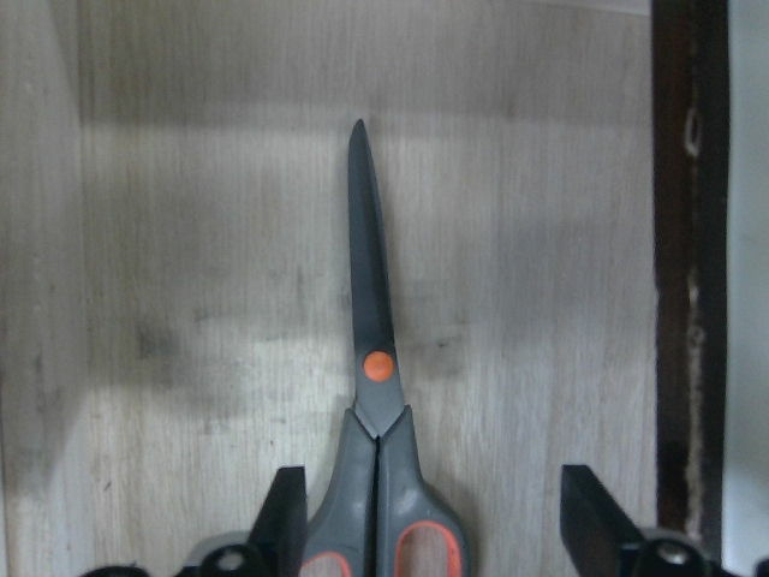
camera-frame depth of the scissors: 19.1 cm
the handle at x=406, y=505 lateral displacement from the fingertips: 0.6 cm left
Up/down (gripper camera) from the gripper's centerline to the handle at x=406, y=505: Down
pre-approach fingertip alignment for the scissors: 1.6 cm left and 1.7 cm down
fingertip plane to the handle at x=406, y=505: 2.8 cm
